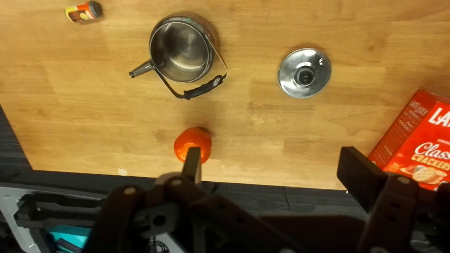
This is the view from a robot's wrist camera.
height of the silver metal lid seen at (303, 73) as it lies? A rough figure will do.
It stands 15 mm high.

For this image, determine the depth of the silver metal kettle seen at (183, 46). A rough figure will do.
Close to 484 mm.

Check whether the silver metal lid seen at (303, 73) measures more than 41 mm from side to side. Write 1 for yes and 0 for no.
1

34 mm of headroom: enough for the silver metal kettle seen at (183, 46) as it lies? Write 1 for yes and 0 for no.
0

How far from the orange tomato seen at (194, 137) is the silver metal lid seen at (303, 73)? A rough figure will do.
Around 242 mm.

